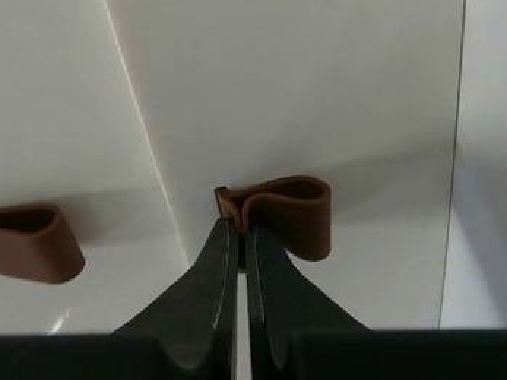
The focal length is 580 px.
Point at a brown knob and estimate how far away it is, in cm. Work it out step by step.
Pixel: (292, 214)
Edges: (224, 218), (330, 218)
Size in pixels = 330 − 224 = 106 px
True size ≈ 2.7 cm
Distance = focal length × true size / size in pixels = 580 × 2.7 / 106 = 14.8 cm
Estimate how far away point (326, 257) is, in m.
0.17
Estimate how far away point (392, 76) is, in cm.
13.4
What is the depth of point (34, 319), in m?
0.18
